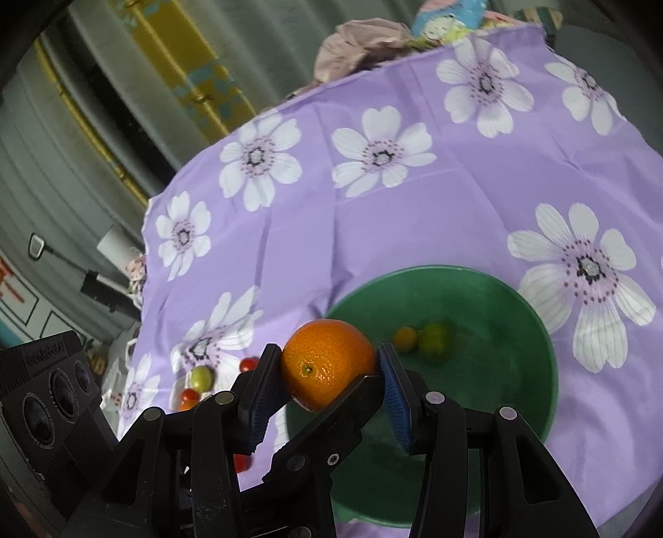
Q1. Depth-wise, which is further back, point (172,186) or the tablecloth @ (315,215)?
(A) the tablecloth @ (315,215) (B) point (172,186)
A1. (B) point (172,186)

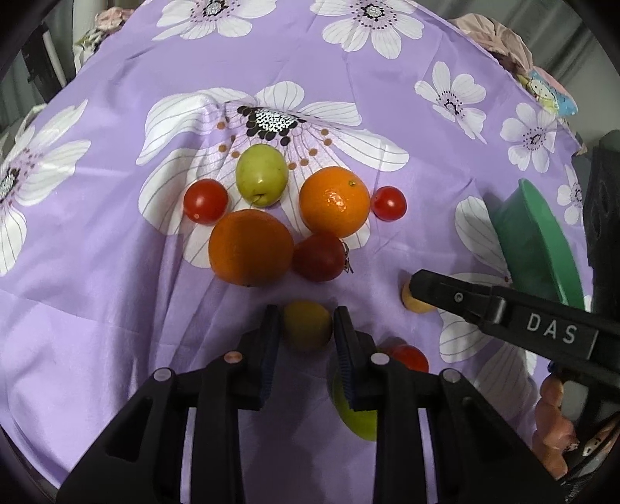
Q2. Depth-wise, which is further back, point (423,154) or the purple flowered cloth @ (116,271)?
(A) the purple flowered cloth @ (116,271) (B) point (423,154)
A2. (B) point (423,154)

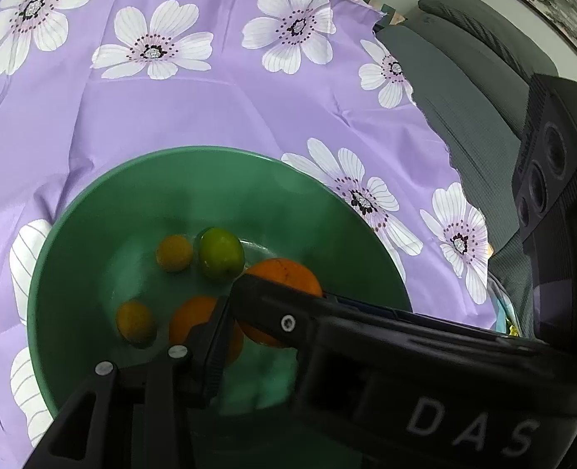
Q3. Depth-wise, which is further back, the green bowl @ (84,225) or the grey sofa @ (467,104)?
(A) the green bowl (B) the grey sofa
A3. (B) the grey sofa

